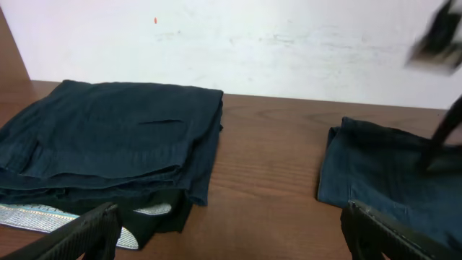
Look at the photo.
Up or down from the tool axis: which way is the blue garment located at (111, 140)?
down
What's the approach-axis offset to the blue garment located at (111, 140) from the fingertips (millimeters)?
around 206 millimeters
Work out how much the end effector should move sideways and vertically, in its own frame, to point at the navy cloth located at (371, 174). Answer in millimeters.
right by 207 millimeters, down by 139 millimeters
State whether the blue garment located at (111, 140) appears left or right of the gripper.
left
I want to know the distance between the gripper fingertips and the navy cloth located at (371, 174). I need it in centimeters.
around 32.7 centimeters
